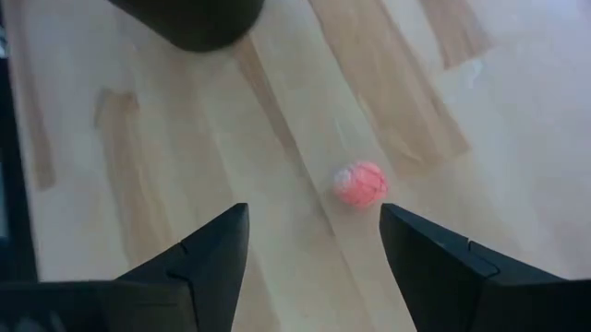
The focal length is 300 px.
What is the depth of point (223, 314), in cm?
7.7
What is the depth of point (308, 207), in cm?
17.0
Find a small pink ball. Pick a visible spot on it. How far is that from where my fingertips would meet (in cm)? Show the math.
Where the fingertips would meet: at (324, 218), depth ≈ 10.9 cm
Small pink ball: at (361, 184), depth ≈ 15.4 cm
Forward = object depth - fingertip depth = 15.4 - 10.9 = 4.5 cm
Right of the fingertips ≈ 2.3 cm
Down from the fingertips ≈ -0.9 cm
Straight-line distance = √(forward² + right² + down²) = √(4.5² + 2.3² + (-0.9)²) = 5.1 cm
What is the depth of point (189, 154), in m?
0.191
